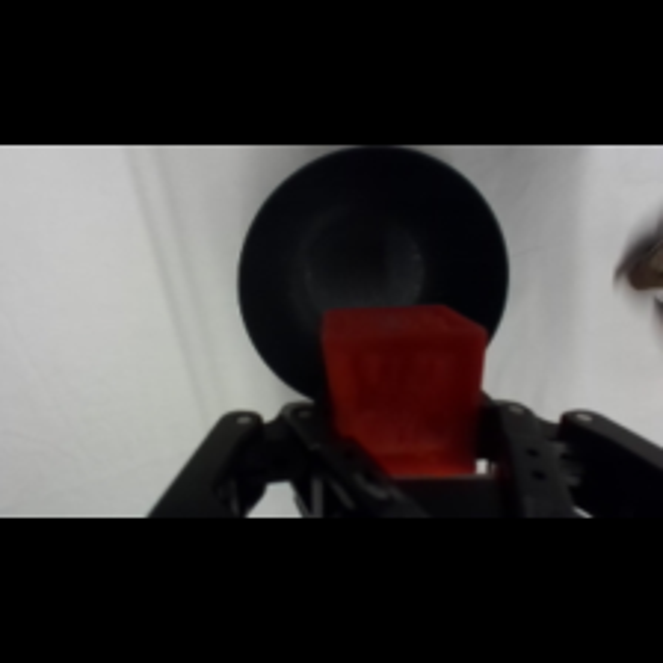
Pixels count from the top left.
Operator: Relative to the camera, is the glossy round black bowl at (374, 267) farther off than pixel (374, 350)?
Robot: yes
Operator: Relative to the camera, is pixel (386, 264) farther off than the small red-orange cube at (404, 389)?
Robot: yes
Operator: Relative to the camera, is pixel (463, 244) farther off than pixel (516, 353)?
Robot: no
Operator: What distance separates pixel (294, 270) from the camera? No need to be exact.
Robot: 276 millimeters
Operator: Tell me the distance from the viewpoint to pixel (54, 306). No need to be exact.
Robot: 307 millimeters
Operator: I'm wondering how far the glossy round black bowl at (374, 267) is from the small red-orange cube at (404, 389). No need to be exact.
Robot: 174 millimeters
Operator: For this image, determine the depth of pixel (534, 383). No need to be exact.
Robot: 316 millimeters
